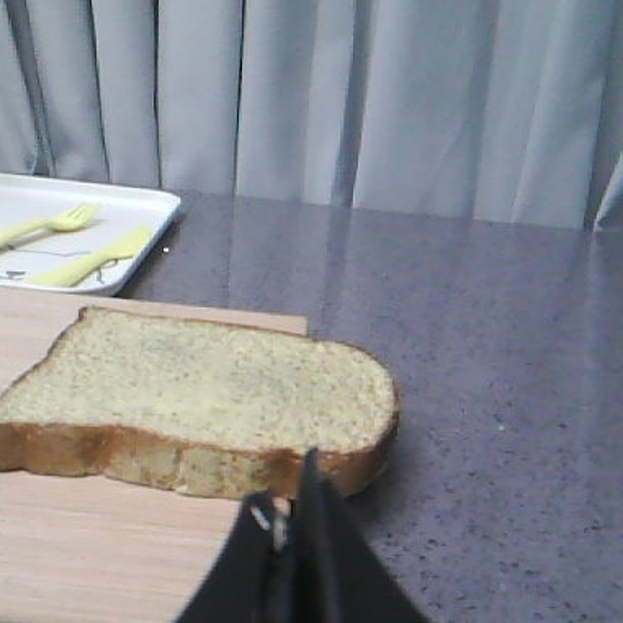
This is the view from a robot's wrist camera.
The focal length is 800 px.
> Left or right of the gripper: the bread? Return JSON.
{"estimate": "left"}
